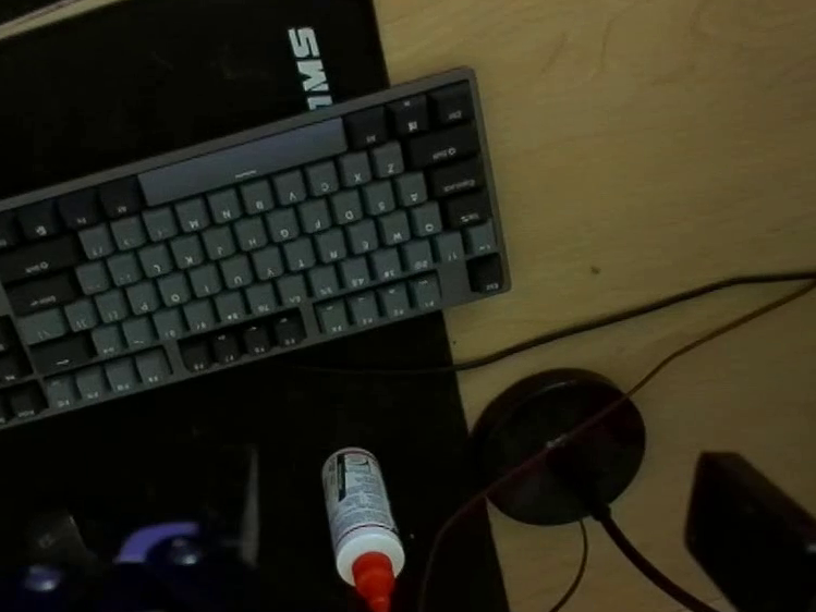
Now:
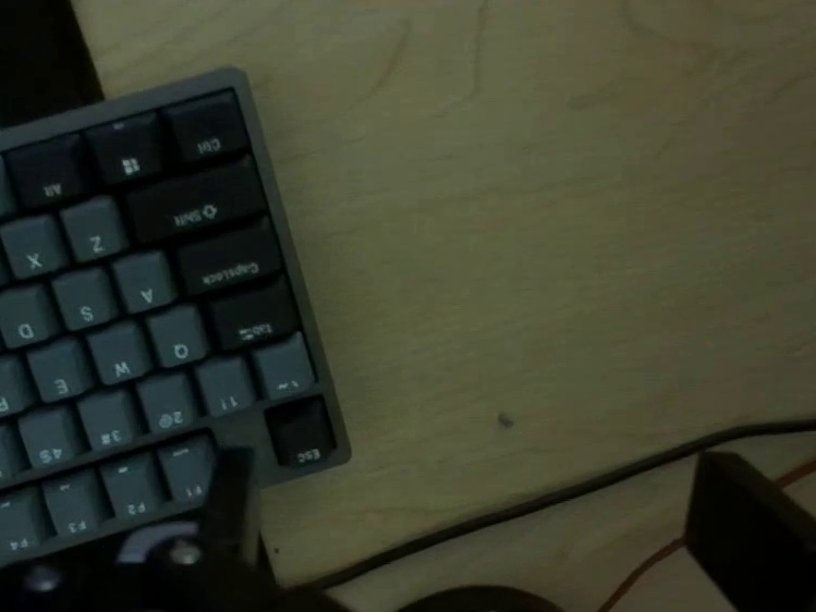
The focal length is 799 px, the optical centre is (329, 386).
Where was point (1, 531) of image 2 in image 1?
[328, 321]
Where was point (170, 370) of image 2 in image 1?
[422, 238]
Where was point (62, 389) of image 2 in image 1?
[365, 246]
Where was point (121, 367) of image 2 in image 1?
[397, 235]
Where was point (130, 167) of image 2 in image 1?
[412, 126]
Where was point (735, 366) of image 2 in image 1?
[738, 240]
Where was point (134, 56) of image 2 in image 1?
[407, 53]
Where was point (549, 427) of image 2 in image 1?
[621, 274]
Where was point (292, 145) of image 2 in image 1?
[490, 106]
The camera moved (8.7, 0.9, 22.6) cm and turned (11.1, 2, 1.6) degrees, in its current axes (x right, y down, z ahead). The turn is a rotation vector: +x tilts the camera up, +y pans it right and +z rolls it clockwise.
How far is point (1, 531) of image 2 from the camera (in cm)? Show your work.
In image 1: (328, 321)
Lens distortion: small
Corrected for the turn = (328, 321) rotated by (-11.1, -2, -1.6) degrees = (300, 477)
Disparity in x = 300 - 1 = 299 px
Pixels from centre = 300 - 329 = -29 px
Depth = (focal length * move right - pixels from centre * move ahead) / disparity = (799 * 8.7 - (-29) * 22.6) / 299 = (6951.3 - (-655.4)) / 299 = 7606.7 / 299 = 25.4 cm
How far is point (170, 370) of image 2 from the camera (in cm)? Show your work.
In image 1: (422, 238)
Lens distortion: small
Corrected for the turn = (422, 238) rotated by (-11.1, -2, -1.6) degrees = (390, 393)
Disparity in x = 390 - 170 = 220 px
Pixels from centre = 390 - 329 = 61 px
Depth = (focal length * move right - pixels from centre * move ahead) / disparity = (799 * 8.7 - 61 * 22.6) / 220 = (6951.3 - 1378.6) / 220 = 5572.7 / 220 = 25.3 cm
